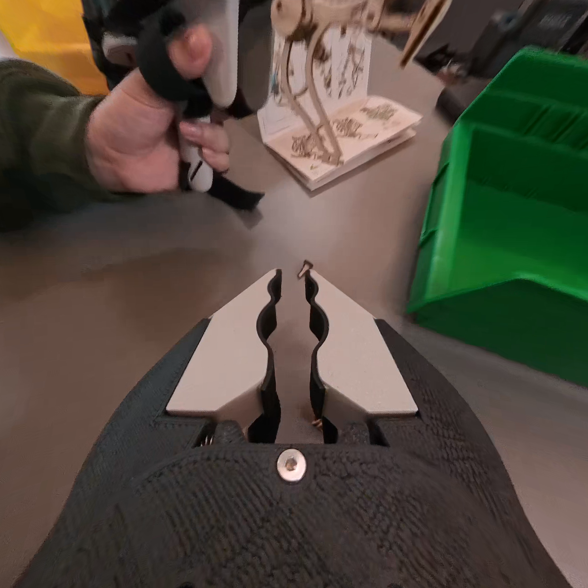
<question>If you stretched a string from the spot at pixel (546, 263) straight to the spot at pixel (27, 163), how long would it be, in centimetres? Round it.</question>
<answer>Around 43 cm, point to point.</answer>
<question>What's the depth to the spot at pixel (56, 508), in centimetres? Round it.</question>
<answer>Its depth is about 14 cm.</answer>
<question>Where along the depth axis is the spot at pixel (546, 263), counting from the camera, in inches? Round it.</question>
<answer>I'd say 9 in.</answer>
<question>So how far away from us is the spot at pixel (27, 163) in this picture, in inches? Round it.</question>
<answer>I'd estimate 7 in.</answer>
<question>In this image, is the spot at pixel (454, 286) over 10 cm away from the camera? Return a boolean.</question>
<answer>true</answer>
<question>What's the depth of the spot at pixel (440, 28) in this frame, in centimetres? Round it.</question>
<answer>That's 41 cm.</answer>
